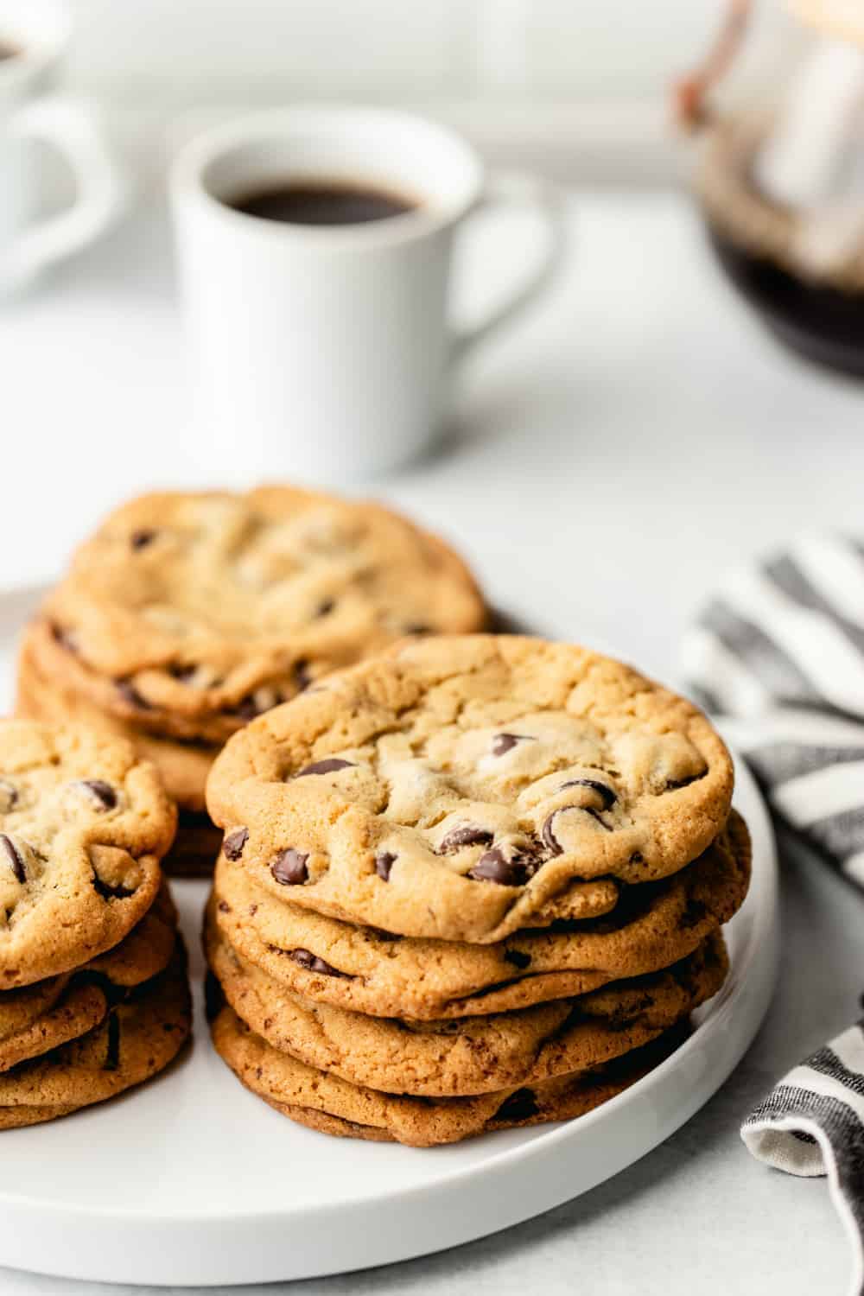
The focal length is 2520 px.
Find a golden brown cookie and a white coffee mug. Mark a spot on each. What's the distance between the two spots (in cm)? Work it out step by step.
Golden brown cookie: at (482, 967), depth ≈ 46.0 cm
White coffee mug: at (331, 289), depth ≈ 64.0 cm
Gap across the image ≈ 15.3 cm
Depth gap = 64.0 - 46.0 = 18.0 cm
Distance = √(gap across the image² + depth gap²) = √(15.3² + 18.0²) = 23.6 cm
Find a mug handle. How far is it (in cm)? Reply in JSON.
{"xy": [548, 259], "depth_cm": 70.3}
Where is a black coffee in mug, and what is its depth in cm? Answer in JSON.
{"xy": [321, 202], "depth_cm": 67.9}
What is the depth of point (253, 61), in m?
0.814
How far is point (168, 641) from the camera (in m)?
0.533
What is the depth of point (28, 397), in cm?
71.6
